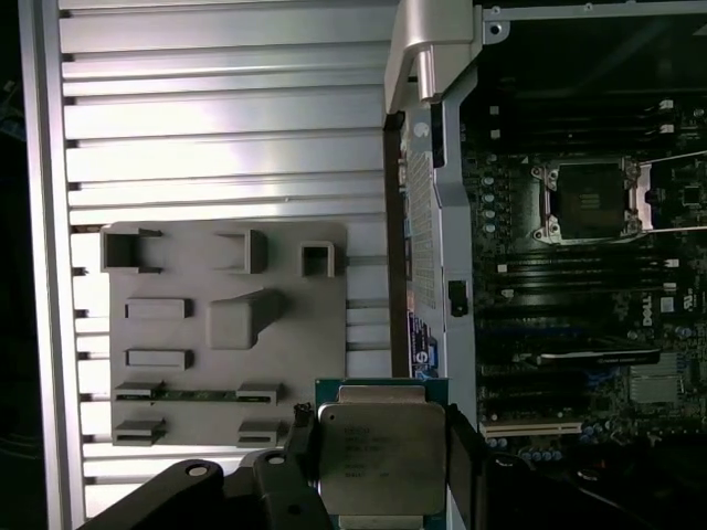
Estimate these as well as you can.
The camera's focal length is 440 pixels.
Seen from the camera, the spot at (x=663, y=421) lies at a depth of 39 cm.
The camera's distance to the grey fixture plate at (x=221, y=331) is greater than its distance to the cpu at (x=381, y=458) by 12 cm.
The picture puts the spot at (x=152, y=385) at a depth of 39 cm.
